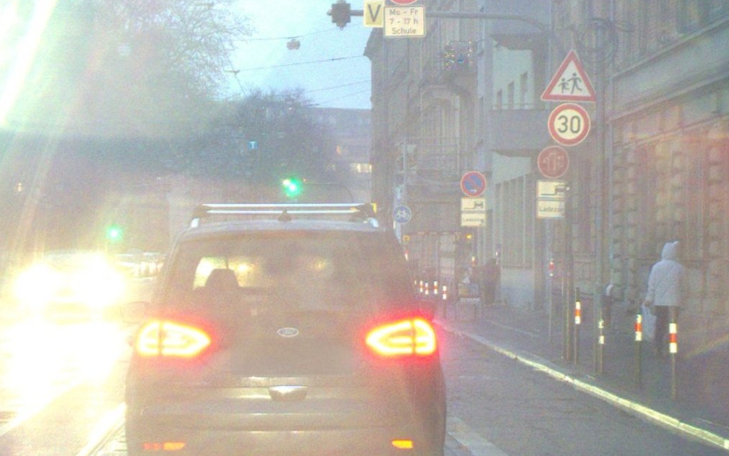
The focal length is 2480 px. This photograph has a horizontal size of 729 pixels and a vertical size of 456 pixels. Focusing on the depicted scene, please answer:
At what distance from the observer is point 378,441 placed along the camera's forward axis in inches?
517

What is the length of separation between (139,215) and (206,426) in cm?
117

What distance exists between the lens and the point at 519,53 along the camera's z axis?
116ft

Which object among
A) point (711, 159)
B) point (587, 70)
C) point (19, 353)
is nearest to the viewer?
point (19, 353)

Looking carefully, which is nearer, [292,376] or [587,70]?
[292,376]

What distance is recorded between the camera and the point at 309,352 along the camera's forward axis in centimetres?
1316

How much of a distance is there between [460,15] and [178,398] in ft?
74.1

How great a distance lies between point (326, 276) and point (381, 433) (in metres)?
0.88

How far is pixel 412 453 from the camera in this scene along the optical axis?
42.5ft

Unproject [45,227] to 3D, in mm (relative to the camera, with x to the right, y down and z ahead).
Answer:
(-1710, -3, 13238)

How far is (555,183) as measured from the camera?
4288cm

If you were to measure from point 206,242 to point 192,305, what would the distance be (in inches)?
13.5

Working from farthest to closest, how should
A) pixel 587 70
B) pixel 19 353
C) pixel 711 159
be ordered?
pixel 711 159 → pixel 587 70 → pixel 19 353

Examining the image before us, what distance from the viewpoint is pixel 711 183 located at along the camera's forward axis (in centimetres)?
4047

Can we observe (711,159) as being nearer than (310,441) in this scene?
No

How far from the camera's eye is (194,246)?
13.2 metres

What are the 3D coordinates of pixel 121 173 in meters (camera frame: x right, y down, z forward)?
(-1.28, -0.29, 13.12)

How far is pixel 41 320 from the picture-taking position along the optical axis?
43.0 feet

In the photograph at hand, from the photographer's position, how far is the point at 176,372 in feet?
43.4

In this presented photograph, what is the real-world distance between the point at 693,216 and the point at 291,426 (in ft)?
98.2

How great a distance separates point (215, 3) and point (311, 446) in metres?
22.7

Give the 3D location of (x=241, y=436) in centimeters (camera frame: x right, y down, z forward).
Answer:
(-65, 109, 1309)

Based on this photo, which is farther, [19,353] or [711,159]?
[711,159]
